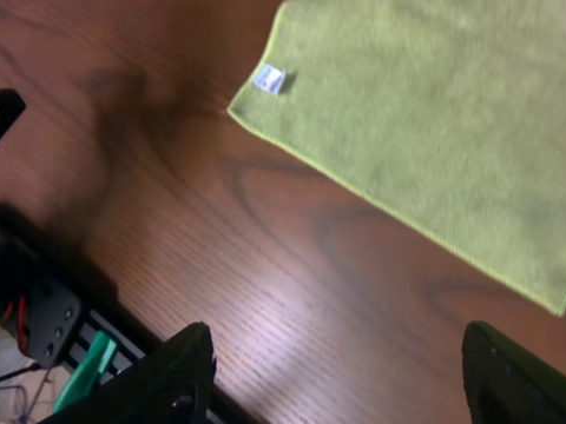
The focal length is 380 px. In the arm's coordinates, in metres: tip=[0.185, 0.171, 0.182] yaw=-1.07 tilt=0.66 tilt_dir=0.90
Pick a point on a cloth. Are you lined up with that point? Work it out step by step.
Cloth: pixel (502, 113)
Where the gripper would land if lowered vertically: (410, 301)
Error right in the picture ≈ 0.069 m
Error up in the picture ≈ 0.135 m
Picture right, in the arm's axes = (cos(yaw), sin(yaw)) = (cos(-1.07), sin(-1.07)) = (0.480, -0.877)
Picture up, in the arm's axes = (-sin(yaw), cos(yaw)) = (0.877, 0.480)
Move = error right · picture right + error up · picture up = 0.069 · (0.480, -0.877) + 0.135 · (0.877, 0.480) = (0.152, 0.004) m
New position = tip + move = (0.185, 0.171) + (0.152, 0.004) = (0.337, 0.175) m
Length of the move = √(0.152² + 0.004²) = 0.152 m
Lined up (within 0.02 m)? 0.152 ≥ 0.02, so no
